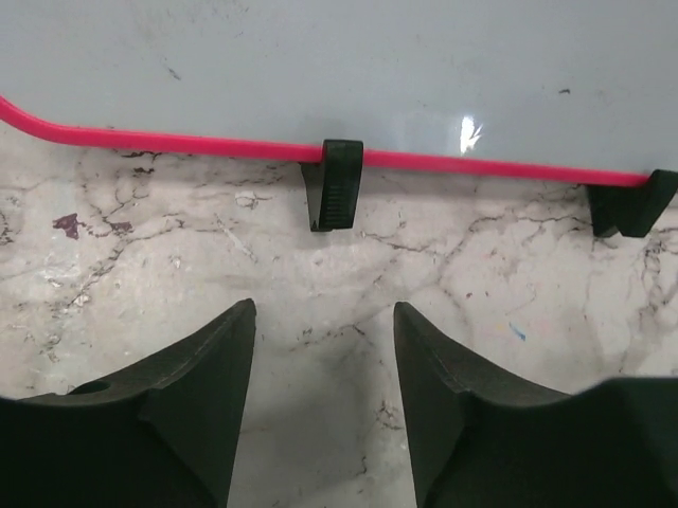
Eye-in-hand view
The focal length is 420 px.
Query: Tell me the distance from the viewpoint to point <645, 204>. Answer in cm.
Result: 17.9
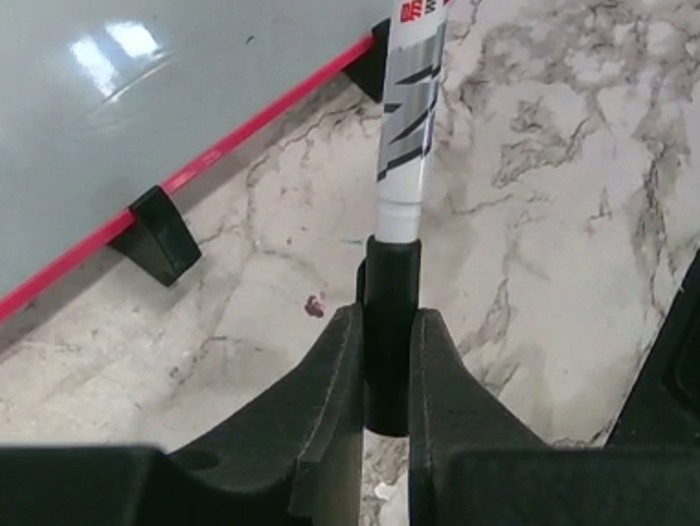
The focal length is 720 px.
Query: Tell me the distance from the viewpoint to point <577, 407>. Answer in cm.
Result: 32.5
